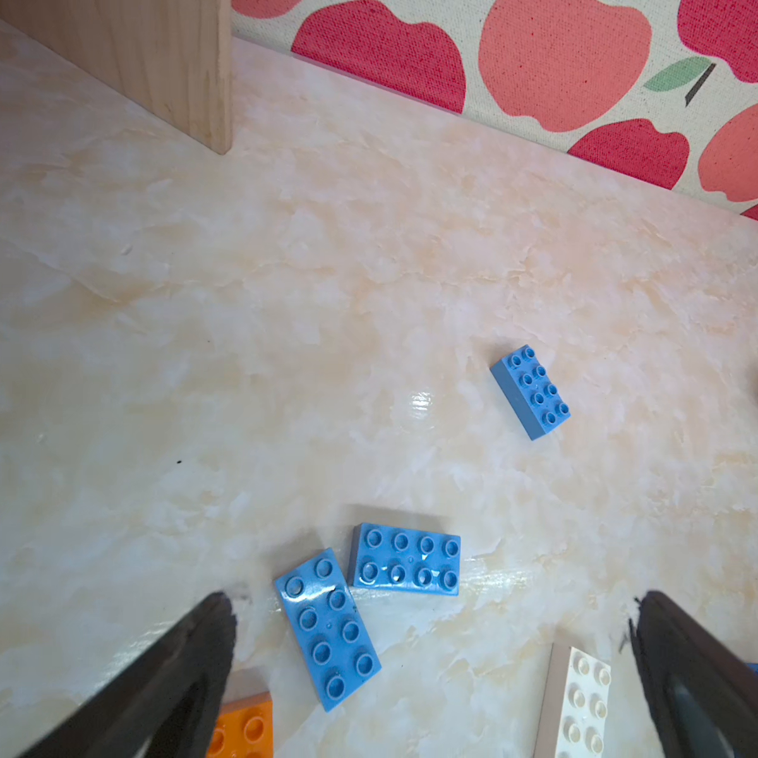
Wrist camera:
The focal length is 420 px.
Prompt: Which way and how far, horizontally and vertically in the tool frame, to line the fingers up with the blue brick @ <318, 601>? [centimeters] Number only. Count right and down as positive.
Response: -6, 11

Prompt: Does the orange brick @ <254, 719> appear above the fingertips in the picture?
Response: No.

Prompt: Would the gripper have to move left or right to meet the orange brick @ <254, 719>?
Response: left

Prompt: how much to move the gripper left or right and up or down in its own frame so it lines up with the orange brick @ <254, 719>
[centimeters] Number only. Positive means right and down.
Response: -8, 13

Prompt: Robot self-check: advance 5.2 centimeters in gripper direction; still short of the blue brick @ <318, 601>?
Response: Yes.

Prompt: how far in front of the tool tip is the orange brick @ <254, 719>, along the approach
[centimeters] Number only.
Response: 4

